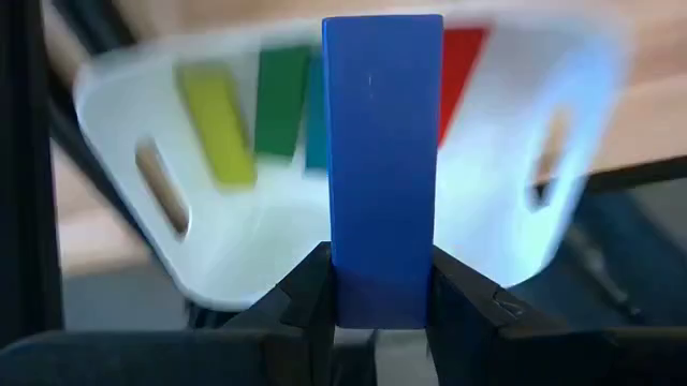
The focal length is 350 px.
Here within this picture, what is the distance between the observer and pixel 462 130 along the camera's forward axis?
22.6cm

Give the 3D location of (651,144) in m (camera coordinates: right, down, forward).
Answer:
(0.207, -0.036, 0.234)

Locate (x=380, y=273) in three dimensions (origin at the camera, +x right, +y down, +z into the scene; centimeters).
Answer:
(0.9, 1.9, 8.7)

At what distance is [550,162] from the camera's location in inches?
9.49

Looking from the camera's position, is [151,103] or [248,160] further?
[248,160]

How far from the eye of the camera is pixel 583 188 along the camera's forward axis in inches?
10.00

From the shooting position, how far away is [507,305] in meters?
0.067

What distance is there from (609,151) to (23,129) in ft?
1.044

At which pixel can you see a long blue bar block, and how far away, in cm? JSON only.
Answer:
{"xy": [382, 161], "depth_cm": 7.9}

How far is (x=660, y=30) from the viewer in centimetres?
18.9

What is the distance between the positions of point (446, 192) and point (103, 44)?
225 mm

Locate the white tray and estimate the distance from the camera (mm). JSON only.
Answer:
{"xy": [537, 236], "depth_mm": 185}

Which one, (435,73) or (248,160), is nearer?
(435,73)

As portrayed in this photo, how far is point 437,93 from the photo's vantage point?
0.245ft

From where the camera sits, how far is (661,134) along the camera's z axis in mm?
229

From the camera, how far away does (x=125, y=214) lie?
240mm

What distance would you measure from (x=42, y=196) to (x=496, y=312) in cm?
15.2

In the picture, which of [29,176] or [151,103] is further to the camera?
[151,103]

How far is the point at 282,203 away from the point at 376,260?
0.548ft
